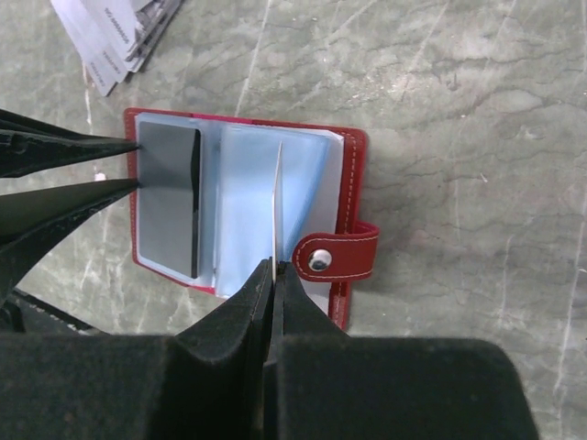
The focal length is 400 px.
Prompt: How far does the camera sit from point x=211, y=331?
a: 14 cm b: 8 cm c: 3 cm d: 5 cm
Response: b

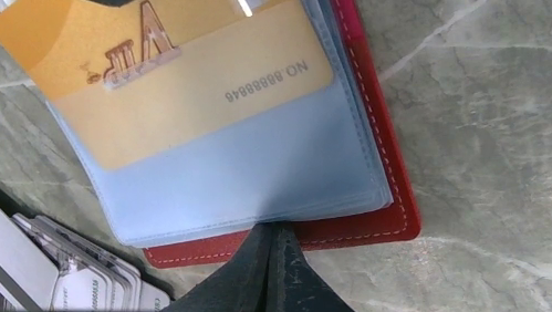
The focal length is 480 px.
Prompt: How far does the camera sit from point x=197, y=99?
a: 13 cm b: 18 cm
Response: a

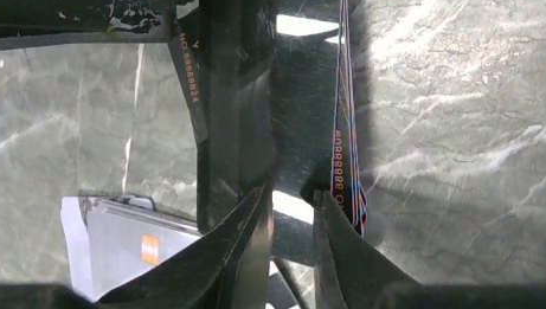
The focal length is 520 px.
Prompt: How far does the camera sit from point x=525, y=97?
a: 13 cm b: 21 cm
Response: a

